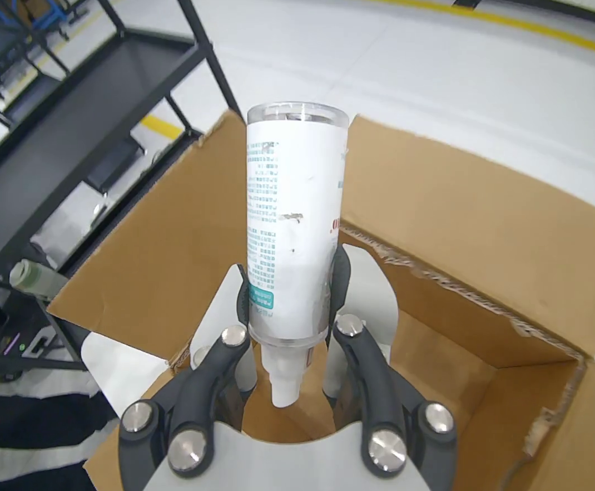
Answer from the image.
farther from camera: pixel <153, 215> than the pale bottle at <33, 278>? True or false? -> false
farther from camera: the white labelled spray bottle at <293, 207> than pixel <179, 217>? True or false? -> false
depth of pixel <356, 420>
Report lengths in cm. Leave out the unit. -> 6.9
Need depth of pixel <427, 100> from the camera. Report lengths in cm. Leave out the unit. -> 134.8
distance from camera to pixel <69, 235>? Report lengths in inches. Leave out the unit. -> 51.0
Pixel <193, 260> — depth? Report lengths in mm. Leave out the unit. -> 256
